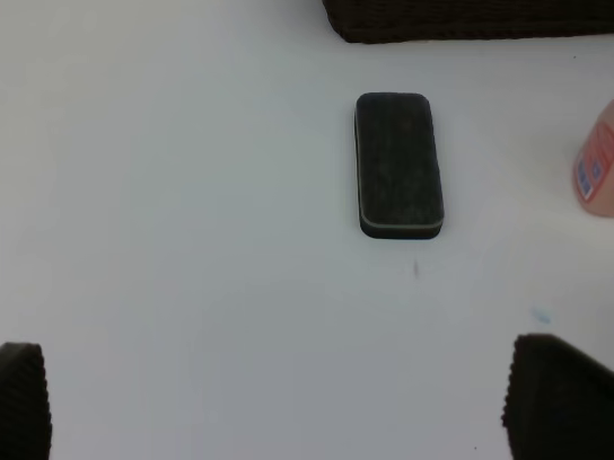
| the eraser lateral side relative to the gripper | Right. |
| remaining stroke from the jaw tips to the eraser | 297 mm. |
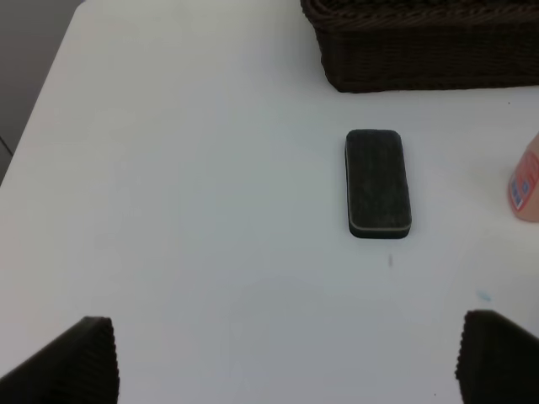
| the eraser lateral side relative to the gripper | Right. |
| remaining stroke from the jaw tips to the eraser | 309 mm. |
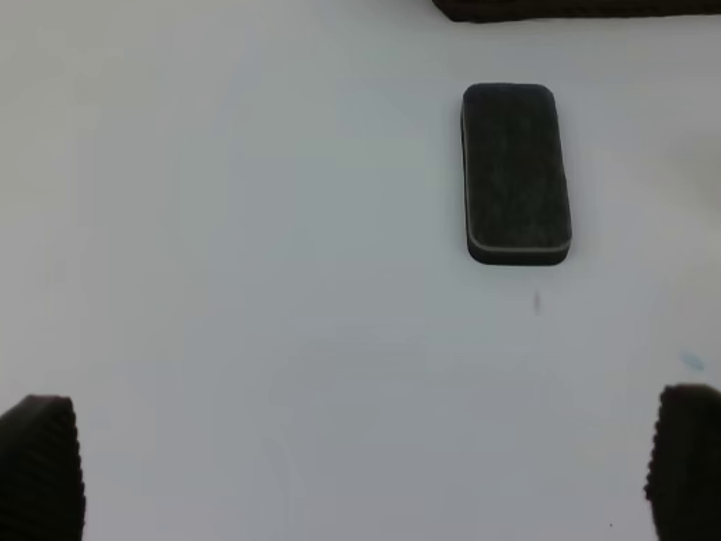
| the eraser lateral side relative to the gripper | Right. |
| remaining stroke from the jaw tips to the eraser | 309 mm. |
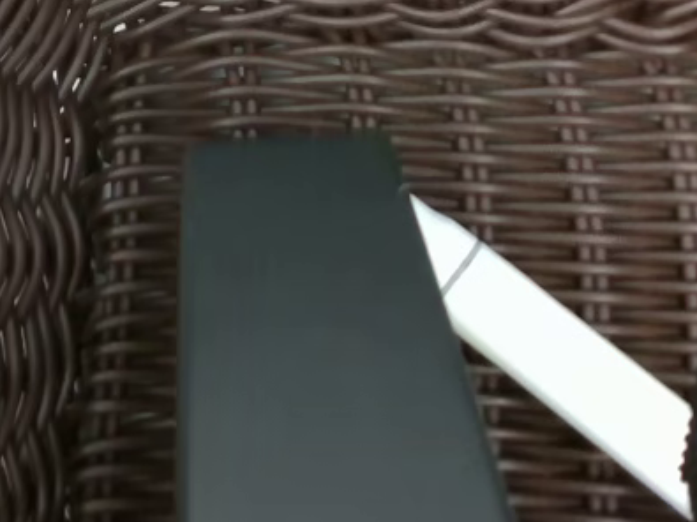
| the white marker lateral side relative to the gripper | Right. |
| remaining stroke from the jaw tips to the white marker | 55 mm. |
